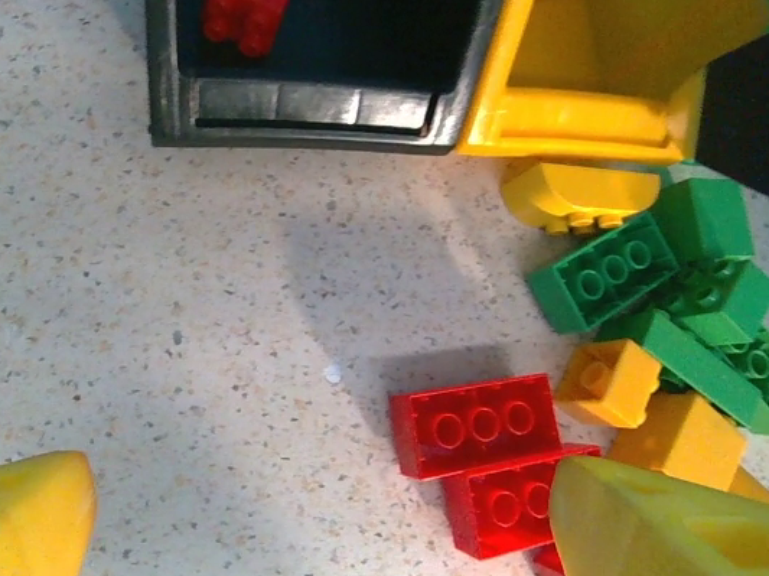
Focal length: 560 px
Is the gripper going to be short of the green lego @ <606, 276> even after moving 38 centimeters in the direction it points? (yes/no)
no

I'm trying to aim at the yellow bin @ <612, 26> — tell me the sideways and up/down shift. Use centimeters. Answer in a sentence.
I'd say 14.9 centimeters right and 5.8 centimeters up.

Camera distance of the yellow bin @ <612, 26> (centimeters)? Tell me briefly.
About 28.7 centimeters from the camera.

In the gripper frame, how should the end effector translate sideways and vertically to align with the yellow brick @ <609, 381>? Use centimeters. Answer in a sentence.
Shift 11.8 centimeters right and 6.8 centimeters down.

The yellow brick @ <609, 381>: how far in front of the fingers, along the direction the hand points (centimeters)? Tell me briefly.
Close to 11.9 centimeters.

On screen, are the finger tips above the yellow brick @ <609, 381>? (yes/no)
No.

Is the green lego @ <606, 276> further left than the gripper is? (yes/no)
no

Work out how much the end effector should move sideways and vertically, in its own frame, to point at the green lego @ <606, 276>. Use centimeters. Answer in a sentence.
You'd move 12.6 centimeters right and 3.8 centimeters down.

